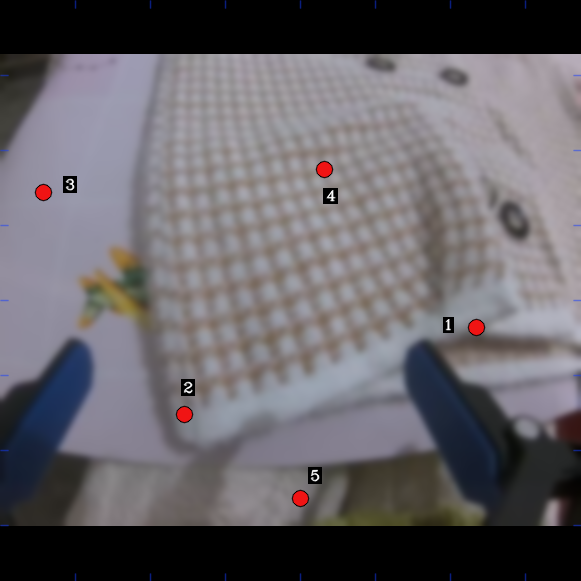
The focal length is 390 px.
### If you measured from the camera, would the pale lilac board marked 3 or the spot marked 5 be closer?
The spot marked 5

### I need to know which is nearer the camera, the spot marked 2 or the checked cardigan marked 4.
The spot marked 2

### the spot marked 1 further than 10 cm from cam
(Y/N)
Y

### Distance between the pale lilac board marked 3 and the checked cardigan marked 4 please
16.5 cm

